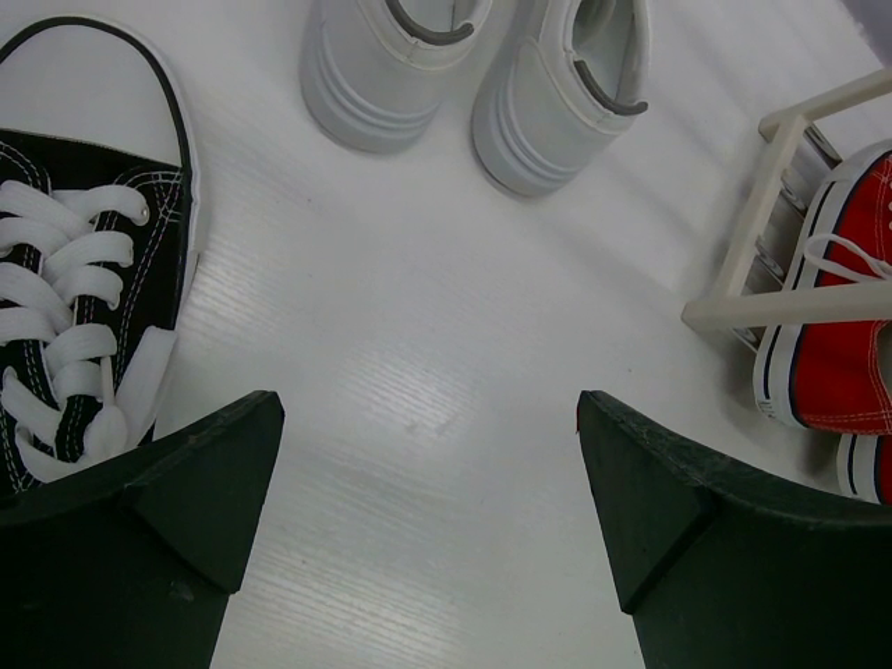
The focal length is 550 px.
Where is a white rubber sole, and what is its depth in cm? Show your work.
Position in the image: (364, 126)
Edges: (302, 60), (413, 142)
Size in pixels = √((413 - 302)² + (142 - 60)²) = 138 px
True size ≈ 6.4 cm
Depth = focal length × true size / size in pixels = 550 × 6.4 / 138 = 25.5 cm
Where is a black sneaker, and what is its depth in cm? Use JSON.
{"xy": [98, 160], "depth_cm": 19.3}
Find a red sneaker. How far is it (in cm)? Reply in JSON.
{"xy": [816, 379], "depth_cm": 33.2}
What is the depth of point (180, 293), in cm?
21.8
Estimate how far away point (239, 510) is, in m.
0.121
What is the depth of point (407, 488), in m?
0.289
